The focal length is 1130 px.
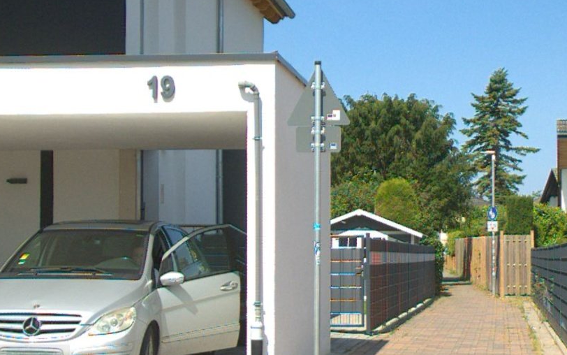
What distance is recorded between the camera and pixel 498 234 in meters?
41.7

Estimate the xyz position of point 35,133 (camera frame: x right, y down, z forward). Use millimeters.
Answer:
(-2797, -472, 13001)

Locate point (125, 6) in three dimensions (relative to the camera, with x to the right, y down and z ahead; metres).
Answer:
(-2.10, -2.17, 15.35)

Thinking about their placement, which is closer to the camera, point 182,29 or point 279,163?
point 279,163

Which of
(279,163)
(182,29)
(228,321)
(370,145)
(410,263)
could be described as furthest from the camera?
(370,145)

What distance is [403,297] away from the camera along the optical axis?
23442mm

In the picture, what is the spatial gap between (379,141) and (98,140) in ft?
106

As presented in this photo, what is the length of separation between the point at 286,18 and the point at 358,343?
11048 mm

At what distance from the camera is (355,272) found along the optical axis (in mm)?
17979

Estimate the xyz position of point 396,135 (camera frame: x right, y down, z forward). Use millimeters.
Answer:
(4645, -1645, 45932)

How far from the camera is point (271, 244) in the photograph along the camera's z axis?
34.8 feet

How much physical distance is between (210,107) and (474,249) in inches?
1442

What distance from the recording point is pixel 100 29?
50.7 feet

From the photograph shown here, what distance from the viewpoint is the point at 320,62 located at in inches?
408

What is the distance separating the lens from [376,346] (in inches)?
625

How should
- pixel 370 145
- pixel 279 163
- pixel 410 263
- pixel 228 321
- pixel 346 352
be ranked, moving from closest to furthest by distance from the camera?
1. pixel 279 163
2. pixel 228 321
3. pixel 346 352
4. pixel 410 263
5. pixel 370 145

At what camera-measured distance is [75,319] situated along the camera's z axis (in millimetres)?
10104

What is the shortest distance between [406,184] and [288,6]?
44.6 ft

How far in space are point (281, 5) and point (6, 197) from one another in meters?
10.1

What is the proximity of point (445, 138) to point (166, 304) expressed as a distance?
36.2 metres

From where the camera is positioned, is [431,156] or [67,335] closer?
[67,335]

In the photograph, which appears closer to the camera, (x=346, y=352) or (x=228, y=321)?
(x=228, y=321)

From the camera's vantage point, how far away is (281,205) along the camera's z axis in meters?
10.9
